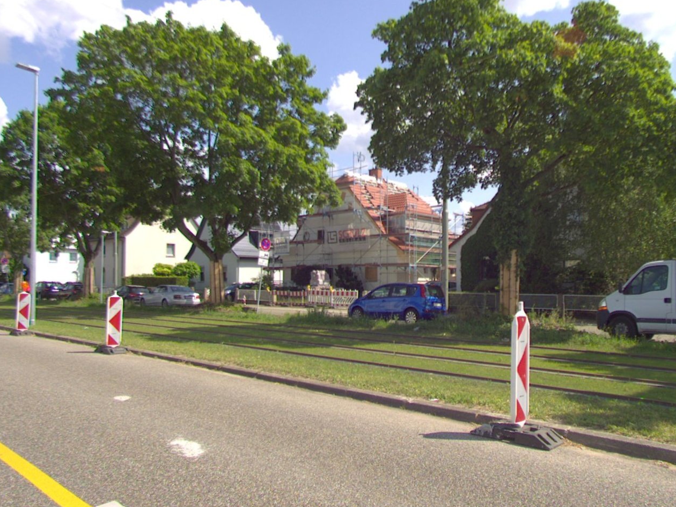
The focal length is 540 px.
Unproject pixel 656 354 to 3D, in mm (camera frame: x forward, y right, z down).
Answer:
(10833, 6803, 2084)

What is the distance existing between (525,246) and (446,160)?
15.6ft

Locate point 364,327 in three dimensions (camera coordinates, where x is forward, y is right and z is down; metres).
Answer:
(17.65, 0.90, 2.36)

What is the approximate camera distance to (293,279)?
135 feet

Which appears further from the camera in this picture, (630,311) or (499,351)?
(630,311)

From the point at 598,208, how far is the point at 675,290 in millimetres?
9116

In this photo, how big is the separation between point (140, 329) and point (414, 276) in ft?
75.0

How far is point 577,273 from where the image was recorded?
75.7ft

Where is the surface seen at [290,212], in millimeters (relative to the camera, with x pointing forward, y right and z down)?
(30516, -2598, -2216)

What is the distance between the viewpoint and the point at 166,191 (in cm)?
2755

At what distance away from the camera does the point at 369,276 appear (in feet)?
128

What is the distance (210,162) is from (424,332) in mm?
16450

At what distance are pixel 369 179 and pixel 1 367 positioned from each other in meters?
36.8

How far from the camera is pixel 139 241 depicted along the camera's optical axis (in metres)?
63.7

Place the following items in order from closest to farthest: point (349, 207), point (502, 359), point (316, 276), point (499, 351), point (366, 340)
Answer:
point (502, 359), point (499, 351), point (366, 340), point (316, 276), point (349, 207)

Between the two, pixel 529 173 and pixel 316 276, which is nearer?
pixel 529 173

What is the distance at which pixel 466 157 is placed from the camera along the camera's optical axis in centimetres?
1853

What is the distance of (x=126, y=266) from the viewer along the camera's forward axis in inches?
2465

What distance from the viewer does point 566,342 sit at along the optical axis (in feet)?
42.1

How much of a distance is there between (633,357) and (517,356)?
2331mm

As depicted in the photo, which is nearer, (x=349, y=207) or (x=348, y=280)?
(x=348, y=280)

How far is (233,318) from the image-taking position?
76.5ft

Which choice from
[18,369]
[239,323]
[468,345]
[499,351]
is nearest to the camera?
[18,369]
